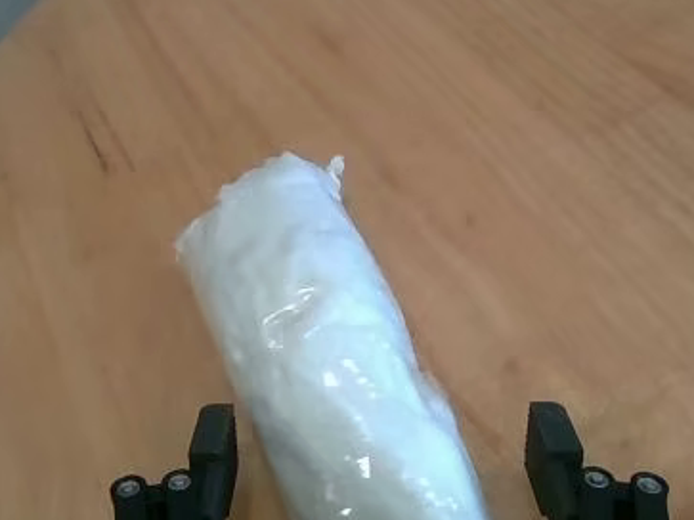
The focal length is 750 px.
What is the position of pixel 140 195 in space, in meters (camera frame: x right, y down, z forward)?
(-0.072, -0.022, 0.258)

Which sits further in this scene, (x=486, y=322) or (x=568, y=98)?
(x=568, y=98)

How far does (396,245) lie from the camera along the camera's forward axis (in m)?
0.24

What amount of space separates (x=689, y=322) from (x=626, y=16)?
0.487 ft

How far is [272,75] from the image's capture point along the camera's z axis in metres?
0.29

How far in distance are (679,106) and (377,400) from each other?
6.98 inches

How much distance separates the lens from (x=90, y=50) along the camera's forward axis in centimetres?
31.2

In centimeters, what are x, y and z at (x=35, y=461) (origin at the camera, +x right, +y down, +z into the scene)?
(-8.3, 5.4, 20.1)

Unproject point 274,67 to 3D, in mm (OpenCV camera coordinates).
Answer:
(-29, -77, 298)

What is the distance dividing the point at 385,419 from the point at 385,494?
1.5 centimetres

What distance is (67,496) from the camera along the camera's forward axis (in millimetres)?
195

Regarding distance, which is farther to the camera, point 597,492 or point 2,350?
point 2,350

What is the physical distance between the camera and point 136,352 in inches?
8.67

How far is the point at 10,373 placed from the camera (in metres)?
0.22

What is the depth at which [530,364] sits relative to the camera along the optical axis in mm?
211

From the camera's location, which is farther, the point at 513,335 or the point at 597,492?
the point at 513,335

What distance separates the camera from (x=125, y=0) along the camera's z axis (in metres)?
0.34

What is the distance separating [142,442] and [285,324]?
0.06 meters

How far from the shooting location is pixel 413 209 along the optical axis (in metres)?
0.25

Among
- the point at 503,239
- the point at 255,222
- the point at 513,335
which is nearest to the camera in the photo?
the point at 255,222

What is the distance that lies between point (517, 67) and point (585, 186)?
0.213 ft

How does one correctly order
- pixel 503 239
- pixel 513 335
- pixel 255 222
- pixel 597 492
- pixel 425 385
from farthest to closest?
pixel 503 239 → pixel 513 335 → pixel 255 222 → pixel 425 385 → pixel 597 492

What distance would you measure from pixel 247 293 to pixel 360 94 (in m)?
0.13
